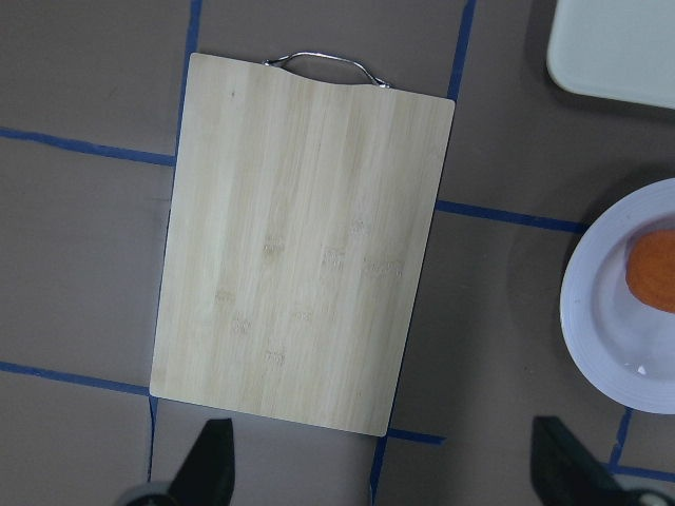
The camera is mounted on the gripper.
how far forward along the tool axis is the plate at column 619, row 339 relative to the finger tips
approximately 30.8cm
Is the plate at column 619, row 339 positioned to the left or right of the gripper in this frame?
right
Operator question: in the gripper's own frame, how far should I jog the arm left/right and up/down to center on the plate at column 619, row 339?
25.4cm right / 5.9cm down
